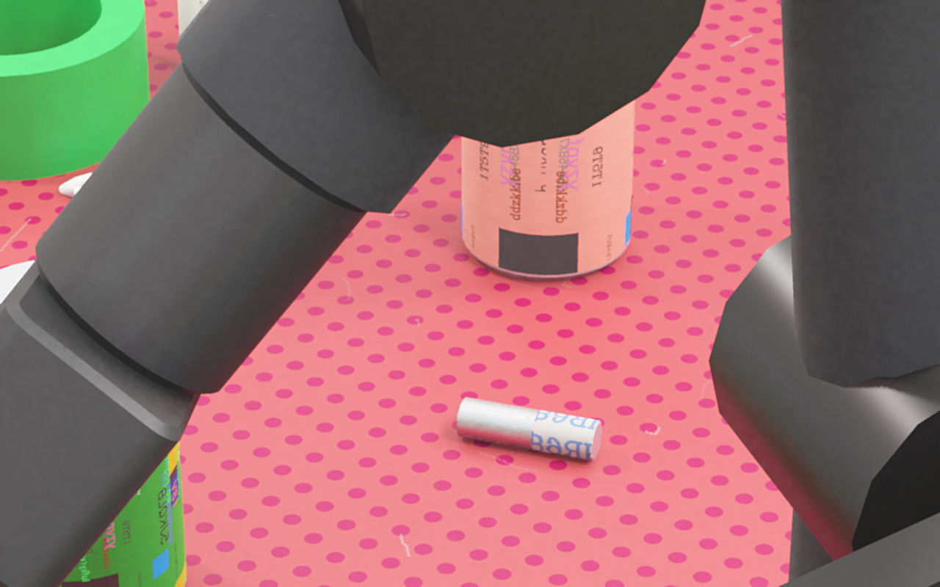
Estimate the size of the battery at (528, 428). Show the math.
Actual size ≈ 5.2 cm
Endpoints: (457, 416), (600, 441)
Size in pixels = √((600 − 457)² + (441 − 416)²) = 145 px
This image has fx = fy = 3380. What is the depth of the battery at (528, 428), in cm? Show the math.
Depth = focal length × actual size / size in pixels = 3380 × 5.2 / 145 = 121.2 cm
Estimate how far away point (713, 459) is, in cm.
119.7
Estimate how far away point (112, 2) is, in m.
1.393
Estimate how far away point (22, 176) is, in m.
1.364
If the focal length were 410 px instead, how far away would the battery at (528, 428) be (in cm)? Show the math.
Depth = focal length × actual size / size in pixels = 410 × 5.2 / 145 = 14.7 cm
